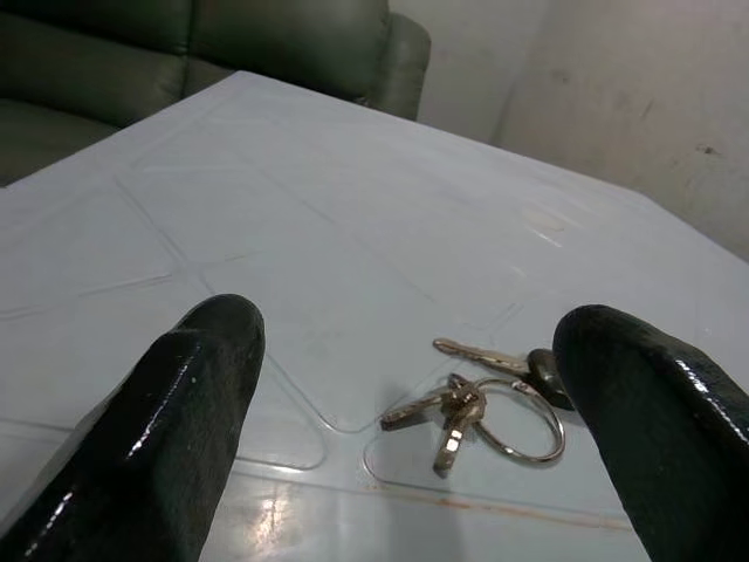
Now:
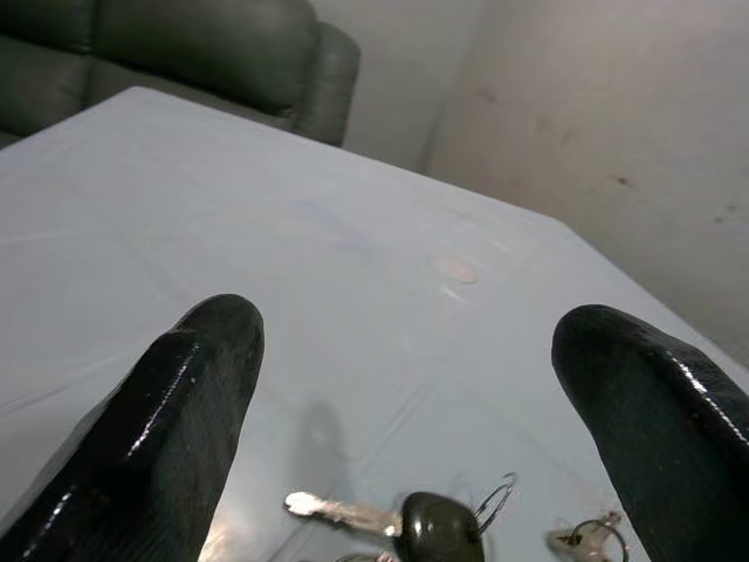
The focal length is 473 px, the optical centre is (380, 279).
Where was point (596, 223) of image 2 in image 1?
[678, 194]
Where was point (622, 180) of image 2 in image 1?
[707, 150]
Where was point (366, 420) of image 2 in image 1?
[487, 308]
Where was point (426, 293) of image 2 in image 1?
[520, 233]
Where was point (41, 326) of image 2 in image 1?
[226, 223]
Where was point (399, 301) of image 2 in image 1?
[497, 236]
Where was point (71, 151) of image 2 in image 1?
[207, 115]
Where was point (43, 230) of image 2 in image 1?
[206, 165]
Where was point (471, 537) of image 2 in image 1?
hidden
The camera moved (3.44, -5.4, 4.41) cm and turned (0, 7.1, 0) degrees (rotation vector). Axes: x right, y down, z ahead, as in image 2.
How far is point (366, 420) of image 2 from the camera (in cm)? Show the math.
In image 1: (487, 308)
Lens distortion: small
Without the rotation = (487, 308) rotated by (0, -7.1, 0) degrees = (427, 307)
Disparity in y = 307 − 420 = -113 px
Pixels from centre = 307 − 279 = 28 px
Depth = (focal length × move down − pixels from centre × move ahead) ÷ disparity = (473 × (-5.4) − 28 × 4.41) ÷ (-113) = (-2554.2 − 123.48) ÷ (-113) = -2677.68 ÷ (-113) = 23.7 cm
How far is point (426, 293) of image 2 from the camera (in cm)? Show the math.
In image 1: (520, 233)
Lens distortion: small
Without the rotation = (520, 233) rotated by (0, -7.1, 0) degrees = (458, 234)
Disparity in y = 234 − 293 = -59 px
Pixels from centre = 234 − 279 = -45 px
Depth = (focal length × move down − pixels from centre × move ahead) ÷ disparity = (473 × (-5.4) − (-45) × 4.41) ÷ (-59) = (-2554.2 − (-198.45)) ÷ (-59) = -2355.75 ÷ (-59) = 39.9 cm
